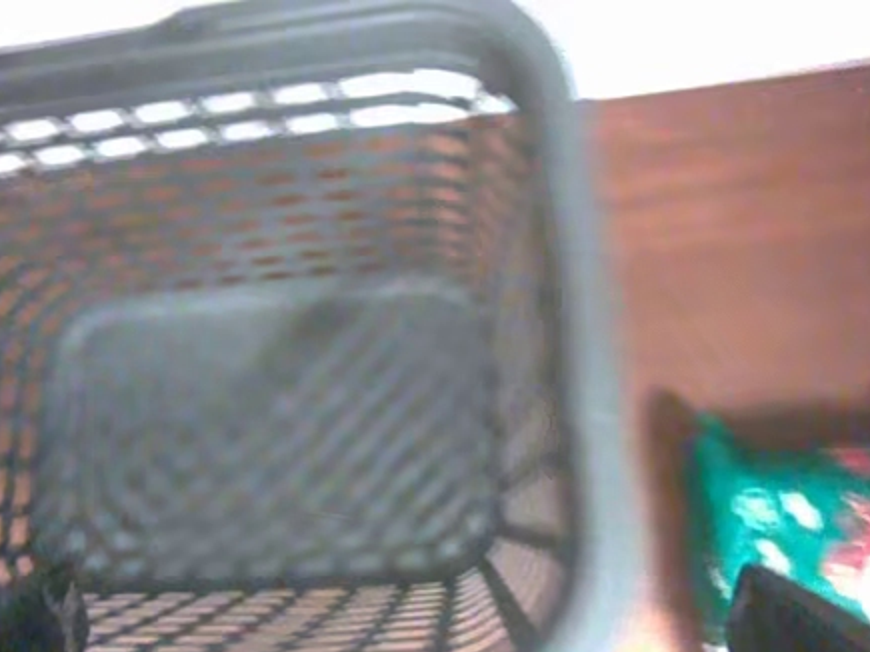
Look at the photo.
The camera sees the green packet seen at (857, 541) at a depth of fifteen inches.
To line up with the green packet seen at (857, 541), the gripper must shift right.
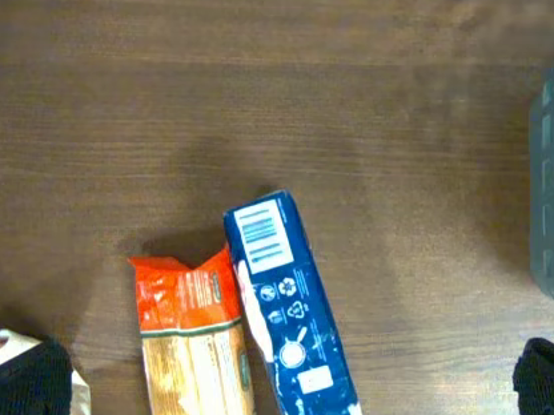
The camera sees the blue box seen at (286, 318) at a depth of twelve inches.
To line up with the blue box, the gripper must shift left.
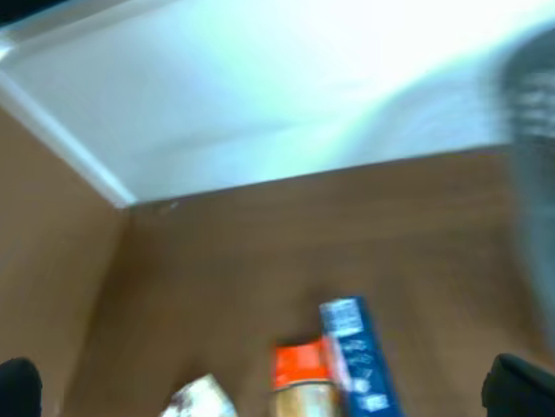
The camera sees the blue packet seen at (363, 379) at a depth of nineteen inches.
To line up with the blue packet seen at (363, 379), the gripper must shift right.
